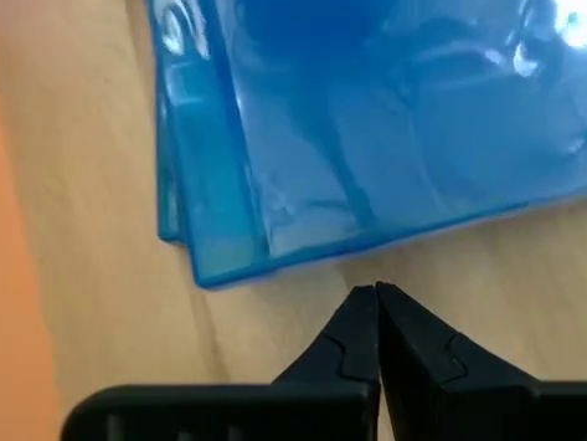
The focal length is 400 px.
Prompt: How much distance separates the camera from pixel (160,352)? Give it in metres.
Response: Pixel (160,352) sits about 0.124 metres away.

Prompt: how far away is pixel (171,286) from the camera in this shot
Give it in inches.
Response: 5.1 inches from the camera.

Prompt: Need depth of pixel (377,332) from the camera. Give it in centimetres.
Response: Roughly 7.7 centimetres from the viewpoint.

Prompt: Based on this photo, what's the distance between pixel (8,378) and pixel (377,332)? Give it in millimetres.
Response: approx 113 millimetres

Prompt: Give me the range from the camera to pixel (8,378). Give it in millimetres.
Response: I'd say 125 millimetres.

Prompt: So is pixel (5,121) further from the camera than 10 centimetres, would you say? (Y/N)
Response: Y

